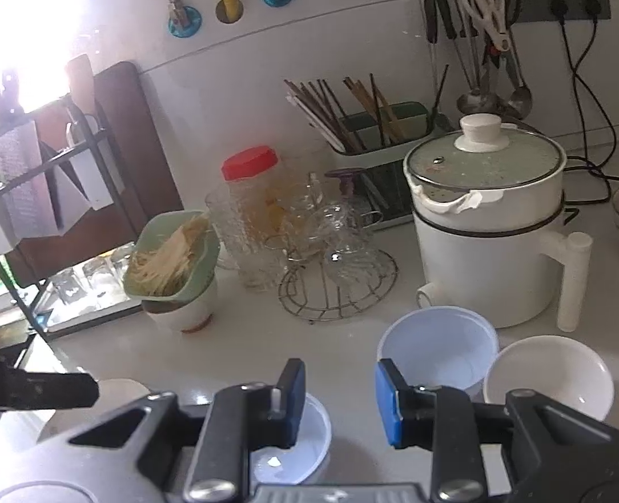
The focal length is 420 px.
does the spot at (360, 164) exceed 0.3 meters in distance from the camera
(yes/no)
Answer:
yes
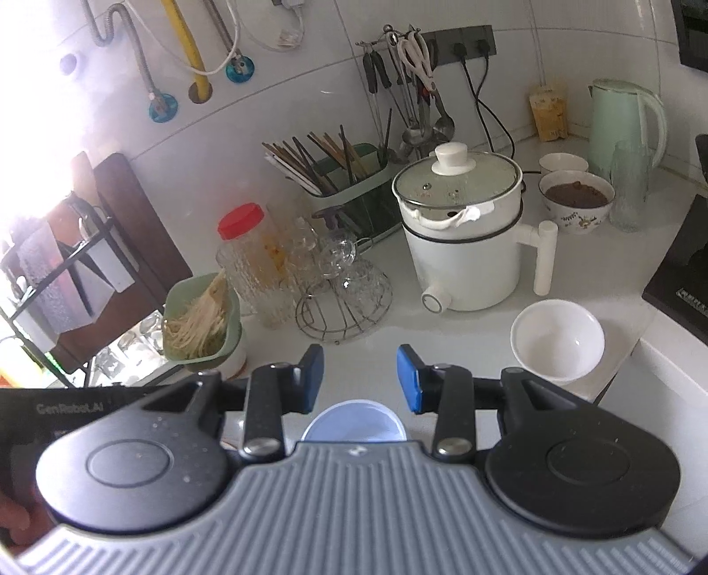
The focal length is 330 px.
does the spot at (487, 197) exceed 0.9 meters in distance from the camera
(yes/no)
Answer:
no
